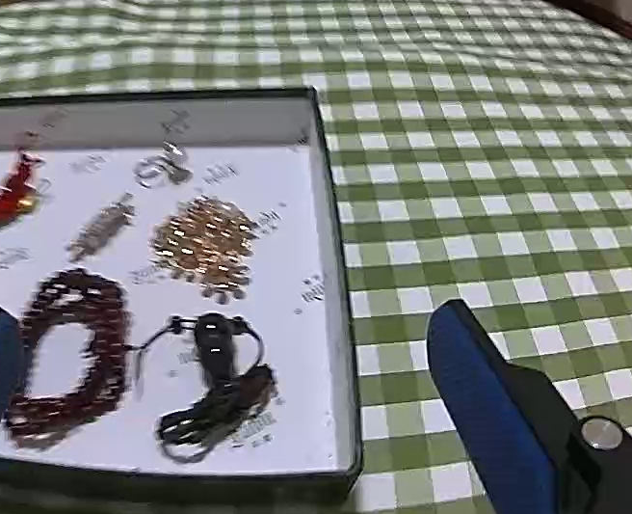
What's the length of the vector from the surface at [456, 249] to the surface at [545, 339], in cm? 6.4 centimetres
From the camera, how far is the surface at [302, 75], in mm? 370 millimetres
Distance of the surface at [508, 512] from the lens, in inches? 3.4 inches
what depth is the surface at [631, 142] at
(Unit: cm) 35.0 centimetres
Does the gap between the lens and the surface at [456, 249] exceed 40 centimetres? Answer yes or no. no
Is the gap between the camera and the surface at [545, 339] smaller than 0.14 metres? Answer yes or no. no
